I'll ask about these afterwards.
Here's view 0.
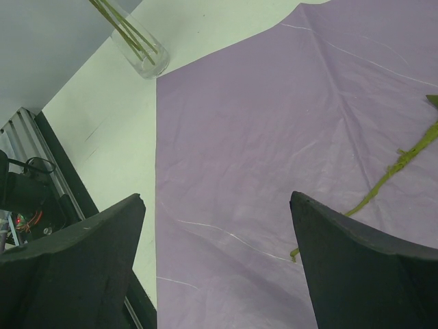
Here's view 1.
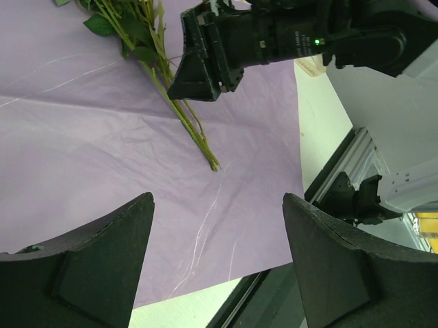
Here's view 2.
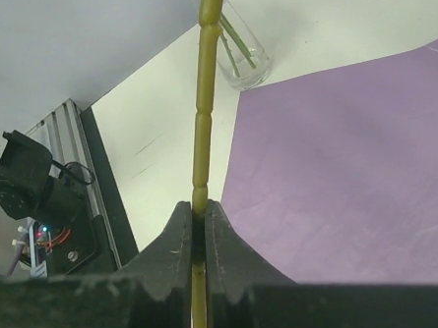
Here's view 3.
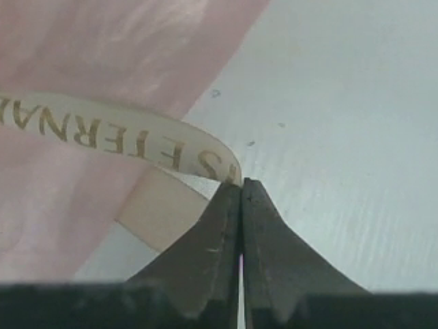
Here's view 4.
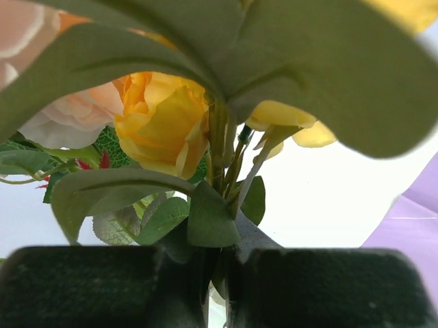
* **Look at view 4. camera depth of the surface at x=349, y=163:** 469 mm.
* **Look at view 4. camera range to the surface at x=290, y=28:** 64 mm.
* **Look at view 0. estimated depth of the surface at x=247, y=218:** 315 mm.
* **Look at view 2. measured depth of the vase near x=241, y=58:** 516 mm.
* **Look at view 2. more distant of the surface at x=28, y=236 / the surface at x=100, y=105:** The surface at x=100, y=105.
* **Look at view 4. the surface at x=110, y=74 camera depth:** 87 mm.
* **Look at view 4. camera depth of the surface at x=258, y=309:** 30 mm.
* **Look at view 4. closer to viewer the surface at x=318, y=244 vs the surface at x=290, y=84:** The surface at x=290, y=84.
